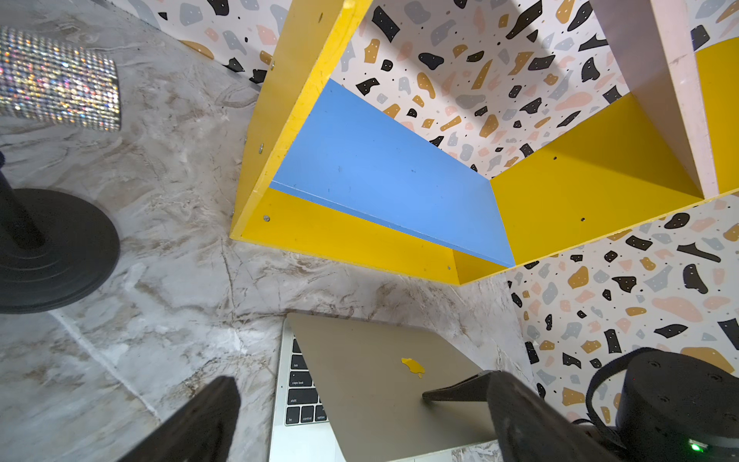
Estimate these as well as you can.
gripper has to go right for the laptop lid at x=379, y=384? Format: JSON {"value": true}
Please tell me the depth of the laptop lid at x=379, y=384 as seen from the camera. Use cm. Format: JSON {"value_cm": 27.6}
